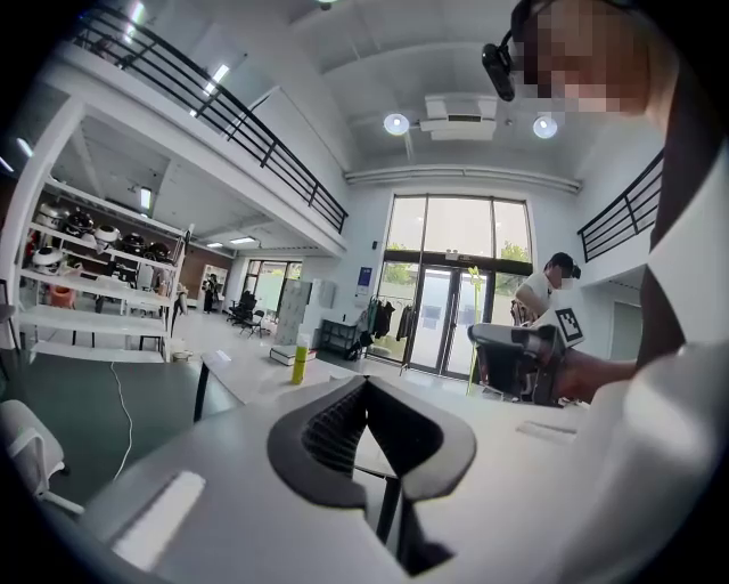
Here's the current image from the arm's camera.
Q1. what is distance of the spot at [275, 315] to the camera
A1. 5.23 m

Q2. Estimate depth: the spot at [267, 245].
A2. 5.08 m

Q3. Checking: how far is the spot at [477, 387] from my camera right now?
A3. 2.80 m

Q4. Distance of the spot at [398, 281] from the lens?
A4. 4.08 m

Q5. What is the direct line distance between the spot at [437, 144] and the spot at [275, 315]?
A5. 6.90 m

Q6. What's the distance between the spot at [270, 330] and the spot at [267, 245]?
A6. 2.71 m

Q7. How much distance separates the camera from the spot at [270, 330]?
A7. 4.93 m

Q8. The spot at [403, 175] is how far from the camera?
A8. 3.86 m

